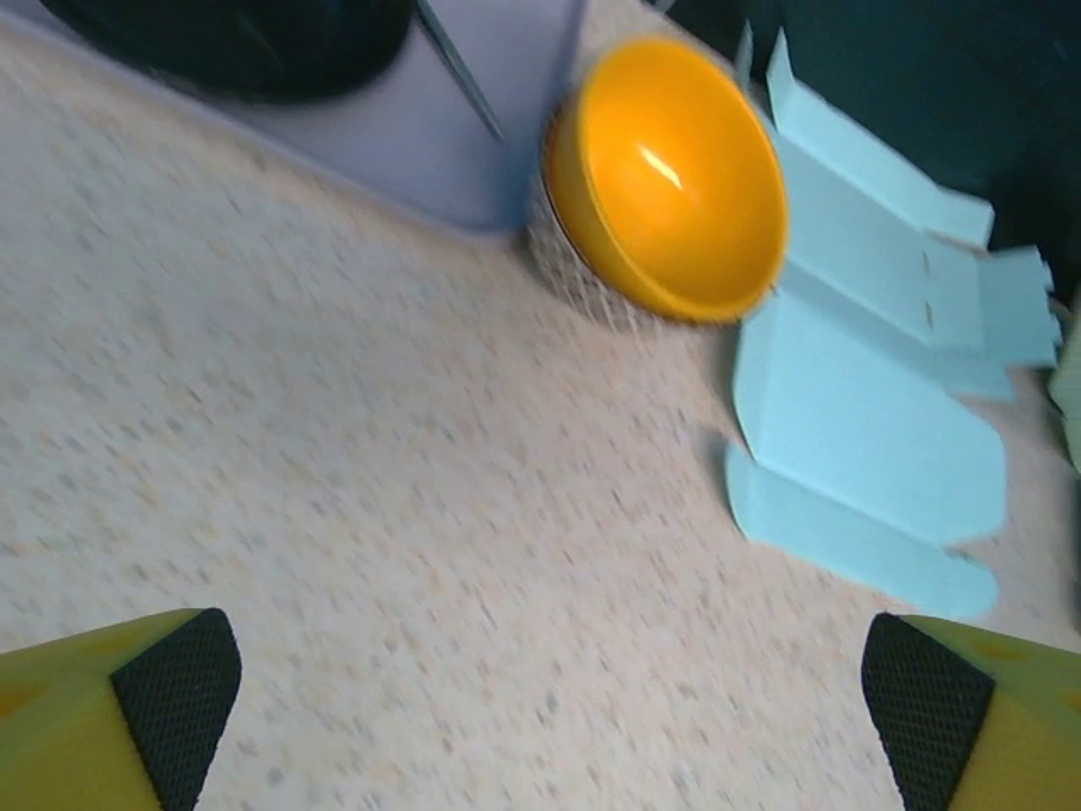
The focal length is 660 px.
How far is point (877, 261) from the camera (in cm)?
43.9
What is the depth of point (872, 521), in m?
0.35
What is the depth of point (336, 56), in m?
0.27
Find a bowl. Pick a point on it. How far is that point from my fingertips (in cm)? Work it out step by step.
Where the fingertips would meet: pixel (549, 646), depth: about 9.3 cm
Bowl: pixel (666, 181), depth: about 29.3 cm
Ahead = object depth - fingertip depth = 29.3 - 9.3 = 20.0 cm
Right of the fingertips: about 5.5 cm
Down from the fingertips: about -13.4 cm
Straight-line distance = sqrt(ahead^2 + right^2 + down^2) = sqrt(20.0^2 + 5.5^2 + (-13.4)^2) = 24.7 cm
